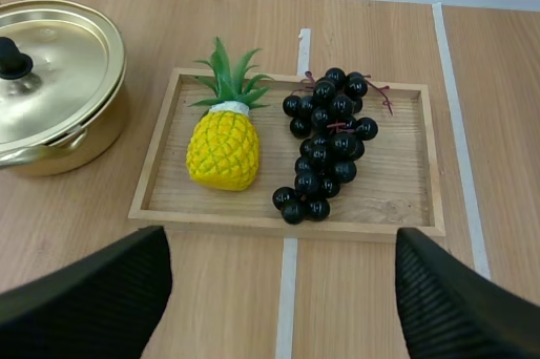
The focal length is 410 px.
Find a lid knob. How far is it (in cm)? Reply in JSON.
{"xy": [14, 64], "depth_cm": 32.4}
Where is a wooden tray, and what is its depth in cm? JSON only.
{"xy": [394, 192], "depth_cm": 37.2}
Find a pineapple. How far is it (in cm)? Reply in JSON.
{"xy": [222, 159], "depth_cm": 31.9}
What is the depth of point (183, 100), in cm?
41.0
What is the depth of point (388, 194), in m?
0.37
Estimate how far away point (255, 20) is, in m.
0.49
